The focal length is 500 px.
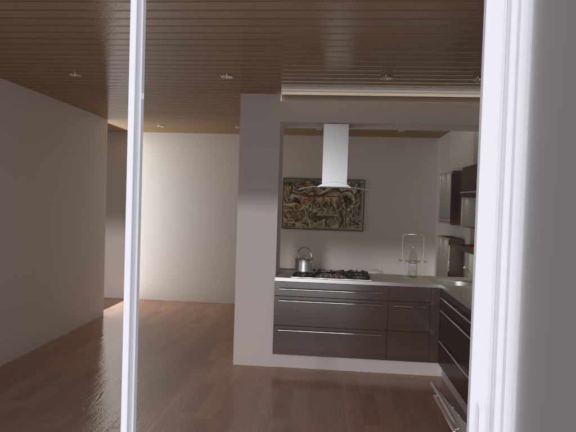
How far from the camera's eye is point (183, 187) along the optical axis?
7.99 metres

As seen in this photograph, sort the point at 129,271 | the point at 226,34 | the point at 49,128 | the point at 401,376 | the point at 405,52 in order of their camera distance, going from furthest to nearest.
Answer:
1. the point at 49,128
2. the point at 401,376
3. the point at 405,52
4. the point at 226,34
5. the point at 129,271

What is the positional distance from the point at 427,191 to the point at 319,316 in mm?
3647

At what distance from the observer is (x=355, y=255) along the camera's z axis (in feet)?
25.6

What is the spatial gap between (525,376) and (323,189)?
21.2 feet

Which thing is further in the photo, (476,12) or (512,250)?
(476,12)

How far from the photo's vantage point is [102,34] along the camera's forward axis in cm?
327

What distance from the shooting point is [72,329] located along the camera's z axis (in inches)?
238

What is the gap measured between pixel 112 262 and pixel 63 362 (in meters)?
3.36

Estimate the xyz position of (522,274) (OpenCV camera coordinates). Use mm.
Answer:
(660, 164, 1404)

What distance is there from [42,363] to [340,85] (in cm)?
389

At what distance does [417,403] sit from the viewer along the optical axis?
13.6 ft

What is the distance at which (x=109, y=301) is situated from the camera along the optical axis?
25.8 ft

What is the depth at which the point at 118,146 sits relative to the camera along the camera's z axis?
318 inches

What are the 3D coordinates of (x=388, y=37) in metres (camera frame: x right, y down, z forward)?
(0.64, -1.13, 3.17)

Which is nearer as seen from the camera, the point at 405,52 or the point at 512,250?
the point at 512,250

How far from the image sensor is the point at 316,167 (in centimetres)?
781

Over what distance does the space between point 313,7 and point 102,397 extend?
337cm

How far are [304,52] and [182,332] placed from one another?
3958mm

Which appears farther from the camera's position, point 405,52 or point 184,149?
point 184,149

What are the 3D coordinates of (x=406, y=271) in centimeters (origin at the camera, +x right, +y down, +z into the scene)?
(184, 86, 773)

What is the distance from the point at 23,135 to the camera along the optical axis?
16.3ft

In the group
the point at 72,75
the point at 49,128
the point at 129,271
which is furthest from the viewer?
the point at 49,128
